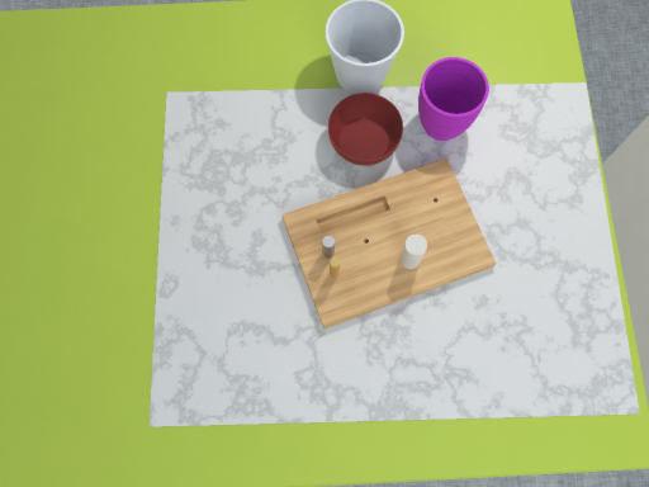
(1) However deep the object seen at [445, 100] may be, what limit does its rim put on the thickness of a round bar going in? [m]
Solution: 0.061 m
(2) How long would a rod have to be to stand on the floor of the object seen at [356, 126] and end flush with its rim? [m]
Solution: 0.032 m
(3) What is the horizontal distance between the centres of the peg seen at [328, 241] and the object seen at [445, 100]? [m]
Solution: 0.198 m
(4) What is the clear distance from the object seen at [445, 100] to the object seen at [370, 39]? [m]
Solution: 0.036 m
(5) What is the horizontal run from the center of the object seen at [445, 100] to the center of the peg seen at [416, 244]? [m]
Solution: 0.165 m
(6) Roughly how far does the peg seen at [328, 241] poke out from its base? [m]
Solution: 0.037 m
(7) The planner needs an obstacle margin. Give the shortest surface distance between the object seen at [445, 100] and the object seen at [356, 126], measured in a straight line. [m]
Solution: 0.019 m
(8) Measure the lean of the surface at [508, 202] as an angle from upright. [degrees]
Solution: 90°
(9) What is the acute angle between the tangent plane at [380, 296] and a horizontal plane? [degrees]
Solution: 0°
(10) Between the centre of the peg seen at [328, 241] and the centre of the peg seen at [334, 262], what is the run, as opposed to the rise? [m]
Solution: 0.023 m
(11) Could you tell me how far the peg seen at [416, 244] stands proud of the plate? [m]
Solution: 0.050 m
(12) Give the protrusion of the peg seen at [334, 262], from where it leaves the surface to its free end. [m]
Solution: 0.040 m
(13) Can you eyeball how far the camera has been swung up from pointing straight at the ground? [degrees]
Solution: 18°
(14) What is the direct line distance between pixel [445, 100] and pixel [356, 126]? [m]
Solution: 0.102 m
